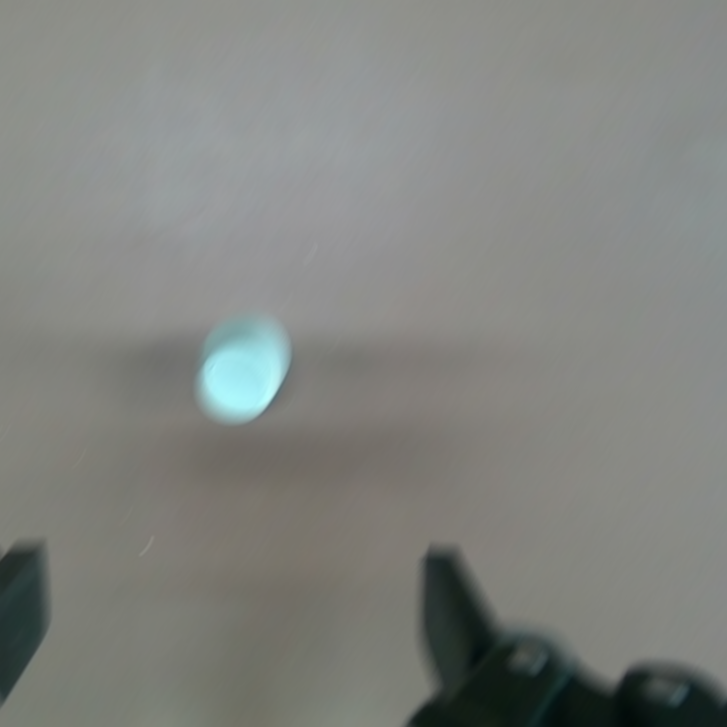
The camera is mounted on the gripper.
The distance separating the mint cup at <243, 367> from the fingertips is 0.302 m.
